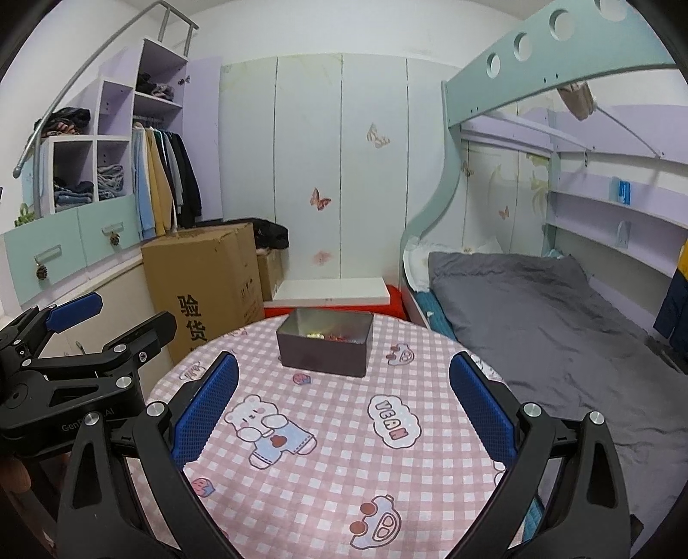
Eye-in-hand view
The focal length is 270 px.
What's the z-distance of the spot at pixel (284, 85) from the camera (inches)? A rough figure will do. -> 49 inches
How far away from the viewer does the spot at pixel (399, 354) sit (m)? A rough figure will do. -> 0.44 metres
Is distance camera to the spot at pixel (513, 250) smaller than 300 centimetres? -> yes
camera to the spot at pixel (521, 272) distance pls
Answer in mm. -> 1214 millimetres
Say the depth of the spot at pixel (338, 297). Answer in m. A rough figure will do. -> 1.41 metres
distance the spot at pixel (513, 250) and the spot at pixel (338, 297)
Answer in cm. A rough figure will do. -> 127 centimetres
